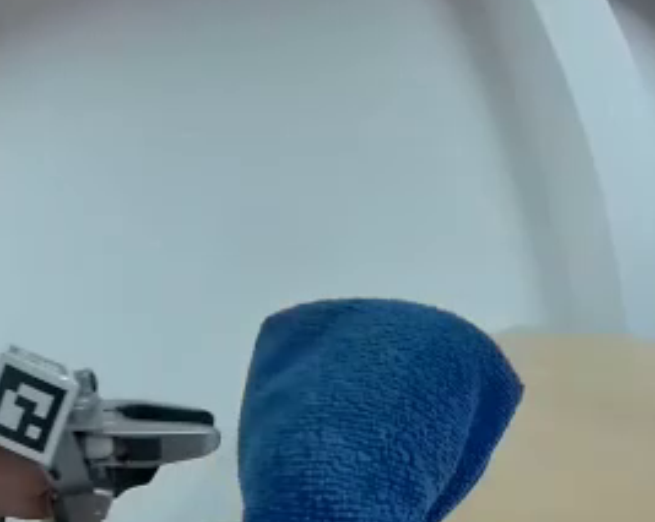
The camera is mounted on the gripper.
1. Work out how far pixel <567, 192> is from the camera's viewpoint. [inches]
50.5 in
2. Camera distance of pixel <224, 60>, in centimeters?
117.8 cm
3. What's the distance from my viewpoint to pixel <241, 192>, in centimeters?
113.3 cm
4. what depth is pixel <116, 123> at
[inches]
42.5 in
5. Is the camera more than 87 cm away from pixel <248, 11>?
Yes
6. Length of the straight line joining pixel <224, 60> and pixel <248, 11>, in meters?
0.225 m
